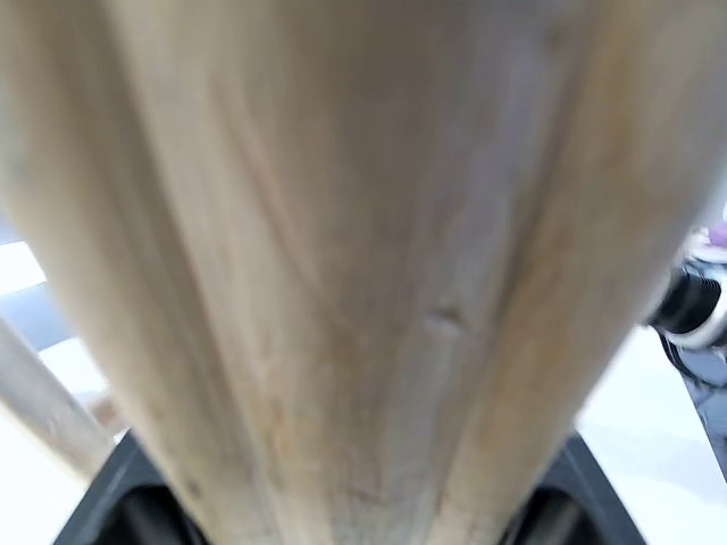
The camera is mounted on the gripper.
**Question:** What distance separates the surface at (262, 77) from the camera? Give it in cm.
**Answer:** About 3.5 cm

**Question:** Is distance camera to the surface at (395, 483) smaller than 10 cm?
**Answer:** Yes

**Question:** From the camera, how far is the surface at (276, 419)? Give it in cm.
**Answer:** About 4.9 cm

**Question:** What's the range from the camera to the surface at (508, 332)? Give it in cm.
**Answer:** About 4.5 cm

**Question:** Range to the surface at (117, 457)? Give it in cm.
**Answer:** About 5.5 cm

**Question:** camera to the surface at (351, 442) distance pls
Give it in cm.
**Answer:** About 4.9 cm

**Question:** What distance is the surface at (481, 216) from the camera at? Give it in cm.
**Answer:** About 4.0 cm

